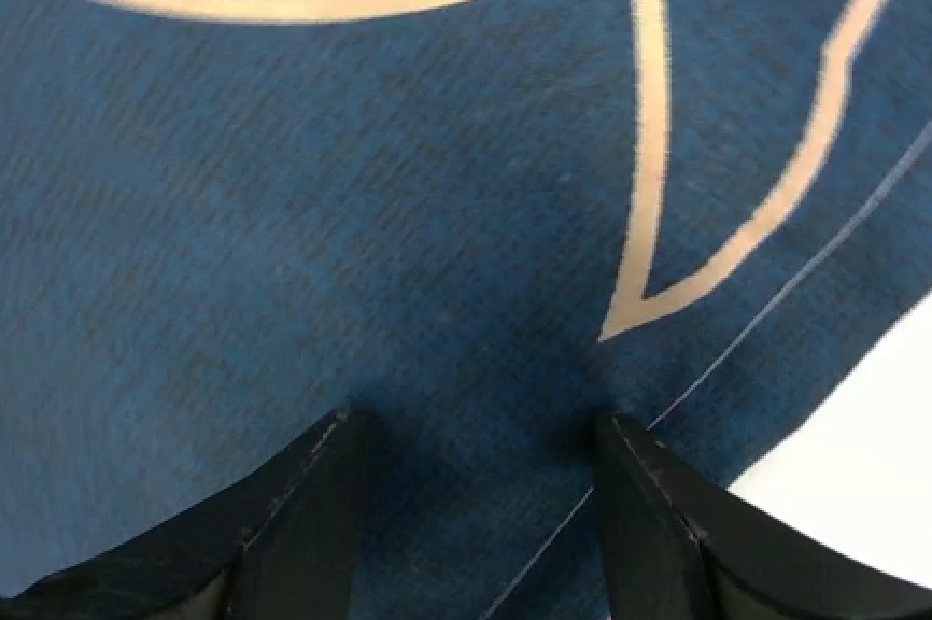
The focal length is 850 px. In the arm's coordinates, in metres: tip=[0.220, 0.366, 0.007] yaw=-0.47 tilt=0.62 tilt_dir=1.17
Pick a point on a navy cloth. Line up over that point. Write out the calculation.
Navy cloth: pixel (110, 242)
Going straight down, the gripper lands at: (475, 426)
Gap right in the image ≈ -0.062 m
Gap up in the image ≈ 0.032 m
Image right, in the arm's axes = (cos(yaw), sin(yaw)) = (cos(-0.47), sin(-0.47)) = (0.892, -0.453)
Image up, in the arm's axes = (-sin(yaw), cos(yaw)) = (0.453, 0.892)
Move = gap right × image right + gap up × image up = -0.062 × (0.892, -0.453) + 0.032 × (0.453, 0.892) = (-0.041, 0.057) m
New position = tip + move = (0.220, 0.366) + (-0.041, 0.057) = (0.179, 0.423) m
Distance to move = √((-0.041)² + 0.057²) = 0.070 m
Lined up before the move (within 0.02 m)? 0.070 ≥ 0.02, so no
